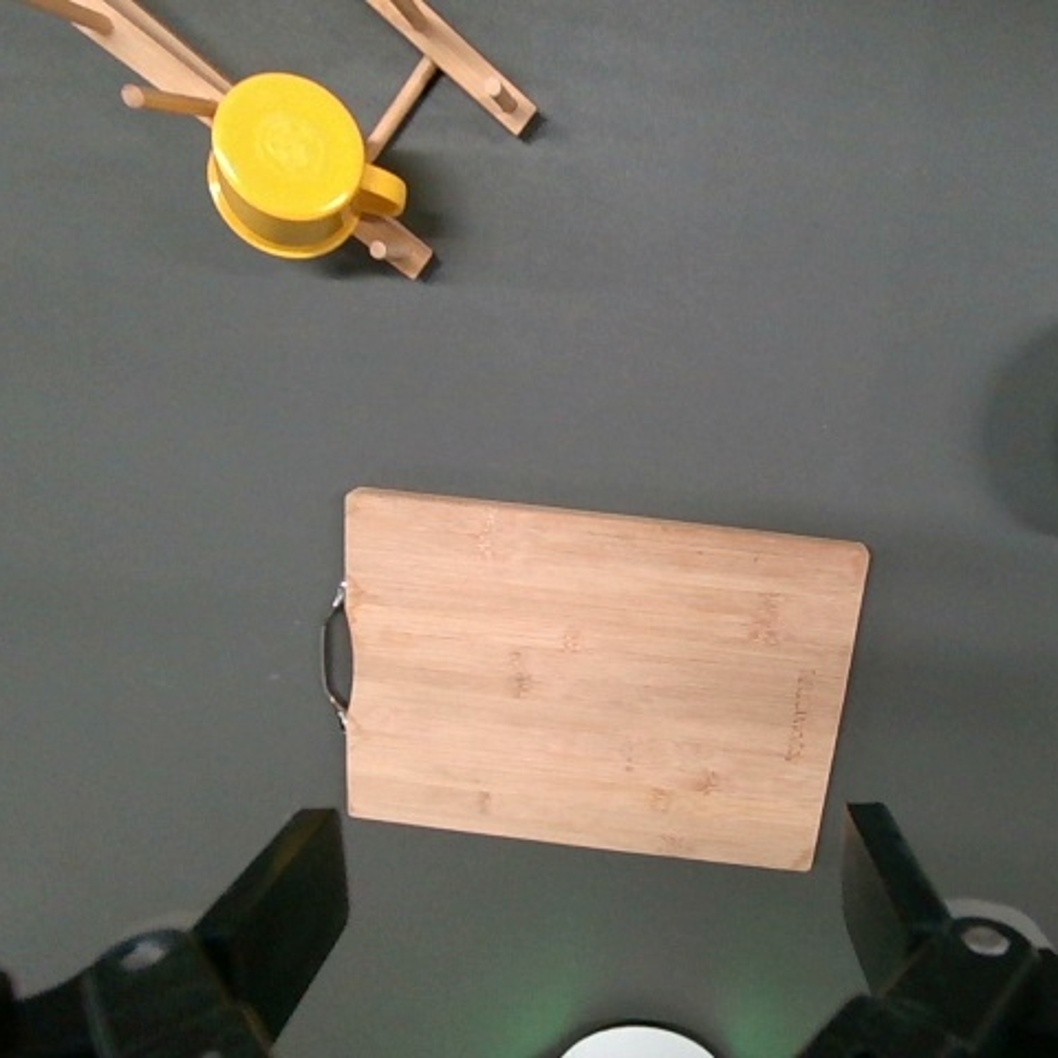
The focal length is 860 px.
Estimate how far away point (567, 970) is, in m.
0.64
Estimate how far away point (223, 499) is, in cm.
55.1
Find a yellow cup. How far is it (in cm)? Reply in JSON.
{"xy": [294, 186], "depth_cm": 39.4}
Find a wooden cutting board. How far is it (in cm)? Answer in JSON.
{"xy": [602, 682], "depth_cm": 56.1}
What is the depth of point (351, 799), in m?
0.60
